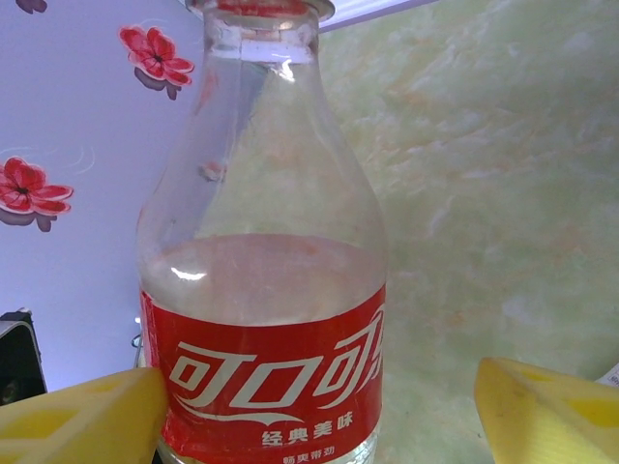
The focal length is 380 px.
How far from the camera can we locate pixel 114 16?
538 millimetres

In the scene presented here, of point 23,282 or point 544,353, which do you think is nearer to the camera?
point 544,353

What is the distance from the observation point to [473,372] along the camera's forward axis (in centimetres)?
26.5

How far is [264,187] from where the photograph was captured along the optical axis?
9.1cm

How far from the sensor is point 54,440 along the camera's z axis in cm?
6.0

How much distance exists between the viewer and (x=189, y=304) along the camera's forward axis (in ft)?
0.265

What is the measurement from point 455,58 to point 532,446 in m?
0.387

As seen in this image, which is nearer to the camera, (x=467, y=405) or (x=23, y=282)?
(x=467, y=405)

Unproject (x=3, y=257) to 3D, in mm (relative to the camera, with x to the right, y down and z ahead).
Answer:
(-416, 34, 501)

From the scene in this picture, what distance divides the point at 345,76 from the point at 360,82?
0.107 ft

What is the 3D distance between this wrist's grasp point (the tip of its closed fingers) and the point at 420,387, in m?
0.225

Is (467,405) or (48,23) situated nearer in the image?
(467,405)

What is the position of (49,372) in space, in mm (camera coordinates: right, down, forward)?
(-396, 211, 561)

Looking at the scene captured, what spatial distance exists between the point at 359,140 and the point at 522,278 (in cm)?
23.1

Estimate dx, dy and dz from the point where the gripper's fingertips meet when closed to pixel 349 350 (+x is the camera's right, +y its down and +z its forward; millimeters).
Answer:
(7, -9, -6)

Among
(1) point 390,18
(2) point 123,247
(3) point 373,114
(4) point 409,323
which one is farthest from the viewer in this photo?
(2) point 123,247

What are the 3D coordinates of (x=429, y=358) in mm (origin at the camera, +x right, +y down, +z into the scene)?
(91, 97, 290)

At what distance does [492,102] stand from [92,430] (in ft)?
1.189

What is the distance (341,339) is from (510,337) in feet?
0.725

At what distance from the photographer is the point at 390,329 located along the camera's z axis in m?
0.320

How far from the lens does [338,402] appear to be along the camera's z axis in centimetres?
8.8

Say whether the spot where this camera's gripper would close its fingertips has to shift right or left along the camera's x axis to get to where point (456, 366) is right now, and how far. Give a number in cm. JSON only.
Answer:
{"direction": "right", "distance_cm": 10.4}

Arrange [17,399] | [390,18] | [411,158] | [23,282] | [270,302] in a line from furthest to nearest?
[23,282], [390,18], [411,158], [17,399], [270,302]

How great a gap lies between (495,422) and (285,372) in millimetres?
49

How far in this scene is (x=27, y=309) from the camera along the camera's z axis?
0.529 meters

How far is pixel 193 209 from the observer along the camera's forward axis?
3.51 inches

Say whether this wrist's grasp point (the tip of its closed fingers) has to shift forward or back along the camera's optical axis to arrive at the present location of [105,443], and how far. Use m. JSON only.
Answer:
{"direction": "back", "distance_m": 0.023}
